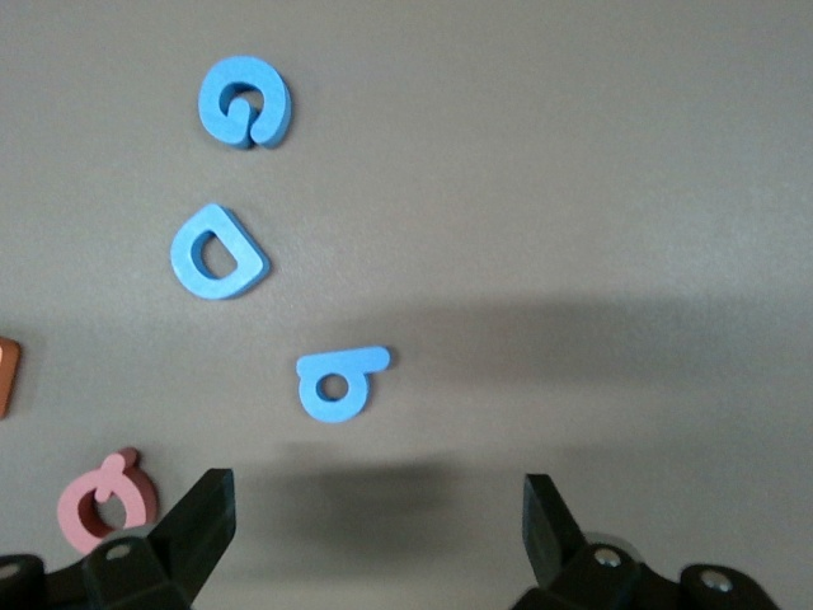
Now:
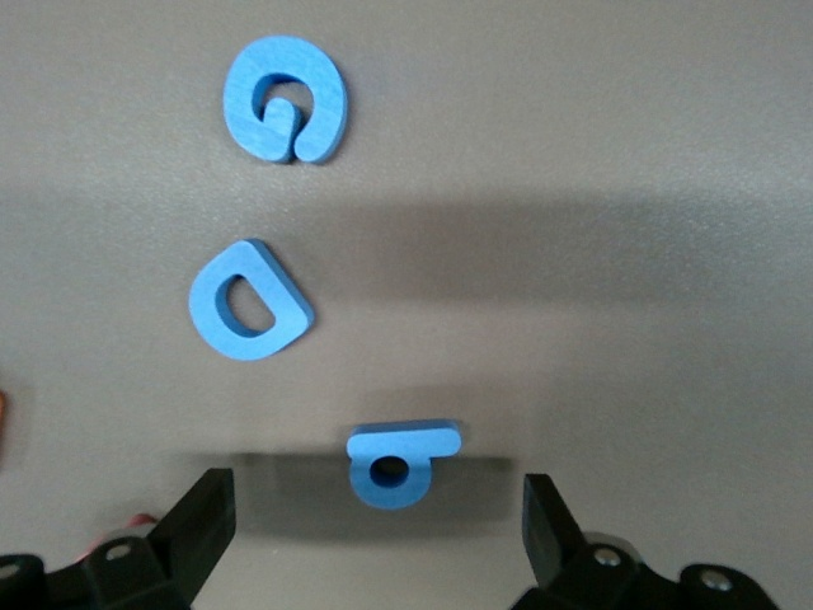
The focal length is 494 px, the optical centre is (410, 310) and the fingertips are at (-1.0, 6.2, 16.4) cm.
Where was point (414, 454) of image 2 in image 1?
[352, 371]
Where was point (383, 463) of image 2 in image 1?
[327, 381]
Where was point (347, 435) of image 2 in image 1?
[296, 358]
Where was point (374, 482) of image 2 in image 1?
[319, 397]
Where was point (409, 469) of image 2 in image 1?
[349, 385]
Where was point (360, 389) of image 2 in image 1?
[307, 321]
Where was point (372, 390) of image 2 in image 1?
[318, 322]
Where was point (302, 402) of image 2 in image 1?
[260, 334]
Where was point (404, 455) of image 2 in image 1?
[344, 372]
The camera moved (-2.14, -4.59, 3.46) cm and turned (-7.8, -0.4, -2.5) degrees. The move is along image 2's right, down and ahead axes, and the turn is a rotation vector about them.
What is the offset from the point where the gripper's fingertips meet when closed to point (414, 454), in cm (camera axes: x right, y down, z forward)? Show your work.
Same point in image 1: (352, 371)
Lens distortion: small
Without the rotation = (352, 371) rotated by (7.8, 0.4, 2.5) degrees = (355, 301)
Parallax in y = 301 - 454 = -153 px
Pixels from centre = 301 - 310 = -9 px
Depth = (focal length * move down - pixels from centre * move ahead) / parallax = (494 * (-4.59) - (-9) * 3.46) / (-153) = (-2267.46 - (-31.14)) / (-153) = -2236.32 / (-153) = 14.6 cm
Right of the camera = (x - centre x) * depth / focal length = (414 - 410) * 14.6 / 494 = 0.1 cm
Down from the camera = (y - centre y) * depth / focal length = (454 - 310) * 14.6 / 494 = 4.3 cm
From the fingertips = (right, down, depth) - fingertips = (0.1, 4.3, 14.6) - (-1.0, 6.2, 16.4) = (1.1, -1.9, -1.8) cm
Between the fingers? no
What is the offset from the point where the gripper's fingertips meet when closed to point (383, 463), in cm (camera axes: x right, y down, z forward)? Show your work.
Same point in image 1: (327, 381)
Lens distortion: small
Without the rotation = (327, 381) rotated by (7.8, 0.4, 2.5) degrees = (330, 310)
Parallax in y = 310 - 463 = -153 px
Pixels from centre = 310 - 310 = 0 px
Depth = (focal length * move down - pixels from centre * move ahead) / parallax = (494 * (-4.59) - 0 * 3.46) / (-153) = (-2267.46 - 0) / (-153) = -2267.46 / (-153) = 14.8 cm
Right of the camera = (x - centre x) * depth / focal length = (383 - 410) * 14.8 / 494 = -0.8 cm
Down from the camera = (y - centre y) * depth / focal length = (463 - 310) * 14.8 / 494 = 4.6 cm
From the fingertips = (right, down, depth) - fingertips = (-0.8, 4.6, 14.8) - (-1.0, 6.2, 16.4) = (0.2, -1.6, -1.6) cm
Between the fingers? maybe
